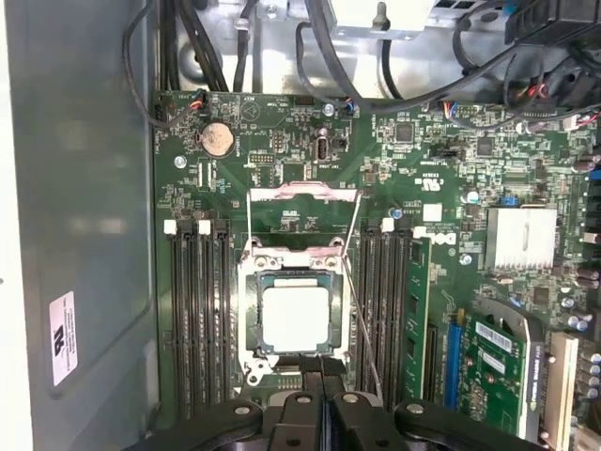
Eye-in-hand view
0.12 m — is the point at 285,51 closer than that to the camera? Reply YES or NO.
NO
How far off is the point at 69,244 from whoever took this picture? (Unit: m)
0.140 m
The cpu at 299,318 is less than 0.11 m from camera, true? Reply YES or NO.
NO
Report the depth value at the point at 371,132. (Unit: m)
0.250 m
Tell me how far into the scene the point at 129,192 sits, measured from the camera. (Unit: m)
0.204 m
The point at 521,372 or the point at 89,95, which one's closer?
the point at 89,95
Need depth of the point at 409,173 from the camera. (Unit: m)
0.256 m
